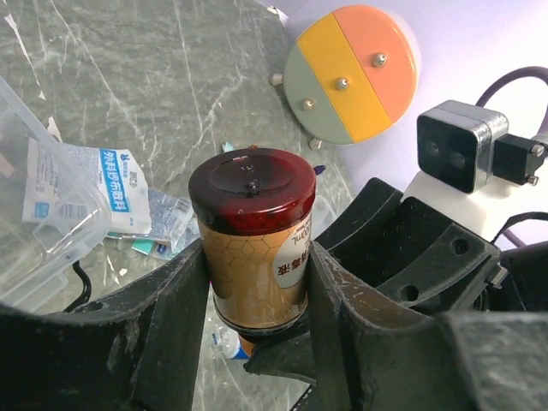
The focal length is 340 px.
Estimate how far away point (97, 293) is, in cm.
31.2
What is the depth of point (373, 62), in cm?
56.6
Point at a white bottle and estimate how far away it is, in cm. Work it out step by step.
Position in the image: (225, 338)
Opposite edges: (219, 325), (234, 359)
Apparent size = √((234 - 219)² + (359 - 325)²) = 37 px
Physical size ≈ 4.2 cm
Depth = focal length × physical size / apparent size = 340 × 4.2 / 37 = 38.6 cm
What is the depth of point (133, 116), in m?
0.41
